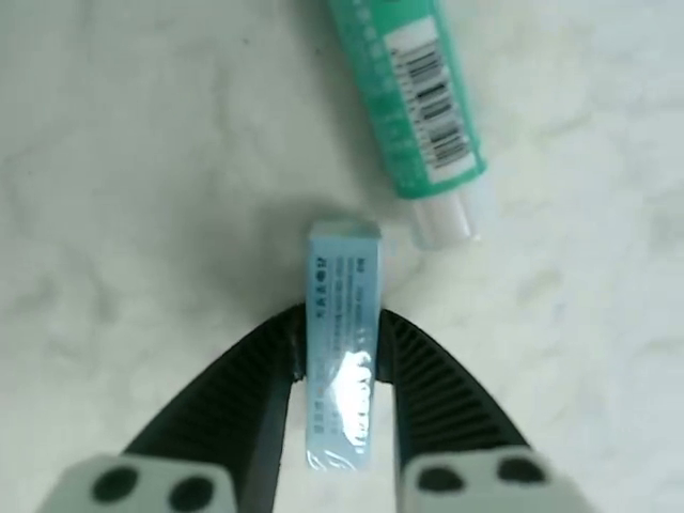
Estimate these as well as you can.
What width must the gripper clear to close on the blue eraser @ (x=342, y=266)?
0.7 inches

Let me know the length of the blue eraser @ (x=342, y=266).
(1) 0.9 inches
(2) 2.5 inches
(3) 1.5 inches
2

Work out how far the blue eraser @ (x=342, y=266) is from the camera's viewpoint.
(1) 2.7 inches
(2) 4.4 inches
2

please estimate depth for the worktop @ (x=128, y=160)
(1) 1.0 inches
(2) 4.3 inches
(3) 2.1 inches
2

